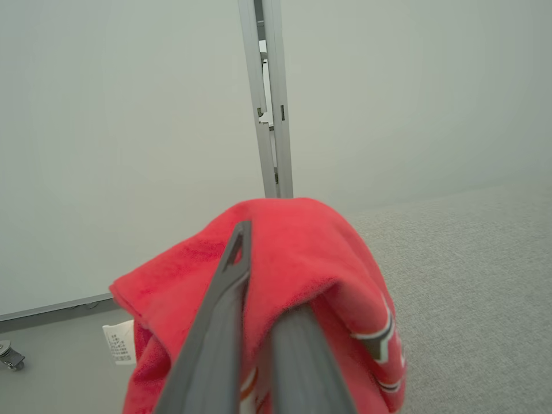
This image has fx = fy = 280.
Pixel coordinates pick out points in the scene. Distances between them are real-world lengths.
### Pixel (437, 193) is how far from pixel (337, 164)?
Approximately 337 mm.

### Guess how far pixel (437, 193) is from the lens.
Approximately 873 mm.

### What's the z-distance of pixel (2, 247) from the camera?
Approximately 622 mm.

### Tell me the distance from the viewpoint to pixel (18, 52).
Approximately 486 mm.

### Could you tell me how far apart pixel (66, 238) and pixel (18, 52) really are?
Approximately 427 mm.

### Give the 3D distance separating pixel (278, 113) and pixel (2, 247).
Approximately 765 mm.

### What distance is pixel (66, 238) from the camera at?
Approximately 658 mm.

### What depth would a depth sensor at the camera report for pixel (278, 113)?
Approximately 674 mm.

